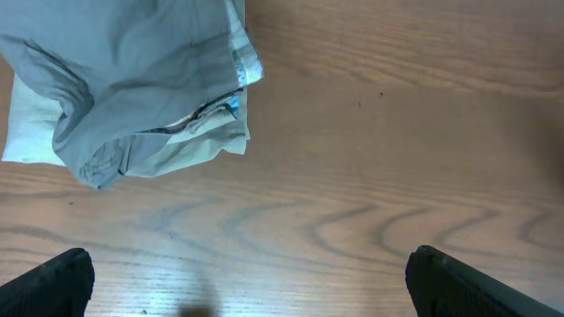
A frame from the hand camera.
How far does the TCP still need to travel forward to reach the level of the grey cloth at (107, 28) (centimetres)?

33.5

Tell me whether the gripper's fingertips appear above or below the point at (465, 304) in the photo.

above

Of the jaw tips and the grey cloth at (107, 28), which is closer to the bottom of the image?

the jaw tips

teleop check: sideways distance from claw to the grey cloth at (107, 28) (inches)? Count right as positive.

-6.5

